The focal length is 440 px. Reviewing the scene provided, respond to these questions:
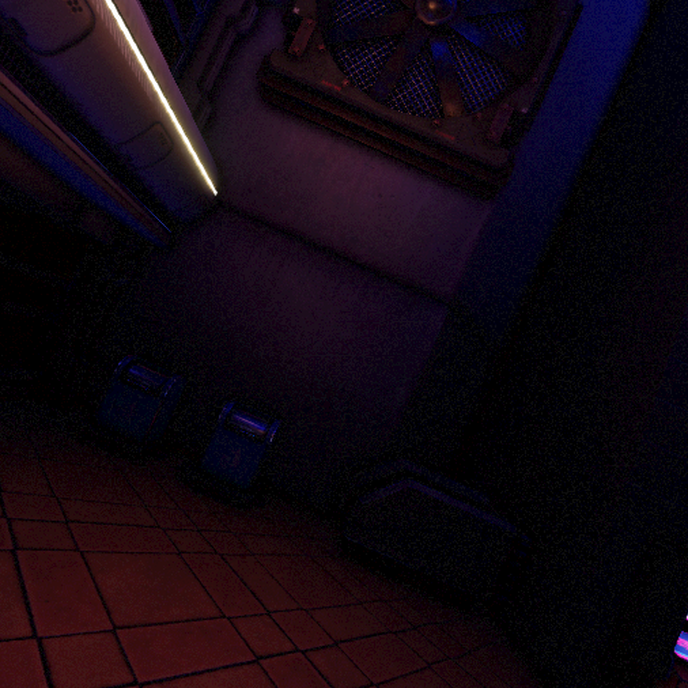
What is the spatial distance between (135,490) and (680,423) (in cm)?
613

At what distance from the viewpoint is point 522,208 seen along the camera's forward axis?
28.3ft

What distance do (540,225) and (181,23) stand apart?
7479mm

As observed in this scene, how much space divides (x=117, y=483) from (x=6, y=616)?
2449 millimetres

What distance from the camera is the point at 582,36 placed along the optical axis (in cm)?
854

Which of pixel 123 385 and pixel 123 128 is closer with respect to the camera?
pixel 123 128

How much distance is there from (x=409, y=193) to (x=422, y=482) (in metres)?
4.80

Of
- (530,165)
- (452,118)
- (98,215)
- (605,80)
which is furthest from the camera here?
(605,80)

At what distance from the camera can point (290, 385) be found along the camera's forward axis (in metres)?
7.26

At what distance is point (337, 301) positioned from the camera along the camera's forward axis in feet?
24.4

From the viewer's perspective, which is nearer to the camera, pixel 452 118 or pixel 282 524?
pixel 282 524

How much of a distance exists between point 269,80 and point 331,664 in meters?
7.65

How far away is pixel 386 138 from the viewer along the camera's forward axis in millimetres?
7032

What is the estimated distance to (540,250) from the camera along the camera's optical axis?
981cm

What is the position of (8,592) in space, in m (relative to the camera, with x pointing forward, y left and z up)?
(2.51, 2.06, -1.52)

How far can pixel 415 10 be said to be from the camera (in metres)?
7.07

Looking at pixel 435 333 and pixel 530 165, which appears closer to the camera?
pixel 435 333

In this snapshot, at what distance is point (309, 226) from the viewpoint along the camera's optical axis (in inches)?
297

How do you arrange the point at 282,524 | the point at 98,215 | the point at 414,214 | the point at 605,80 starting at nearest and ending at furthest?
the point at 282,524, the point at 98,215, the point at 414,214, the point at 605,80

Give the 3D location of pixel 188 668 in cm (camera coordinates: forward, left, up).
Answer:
(256, 97, -201)

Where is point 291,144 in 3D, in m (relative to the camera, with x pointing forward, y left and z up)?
(7.66, 0.92, 3.41)

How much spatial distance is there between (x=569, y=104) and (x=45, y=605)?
35.6ft

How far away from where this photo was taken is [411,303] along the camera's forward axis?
7.50m
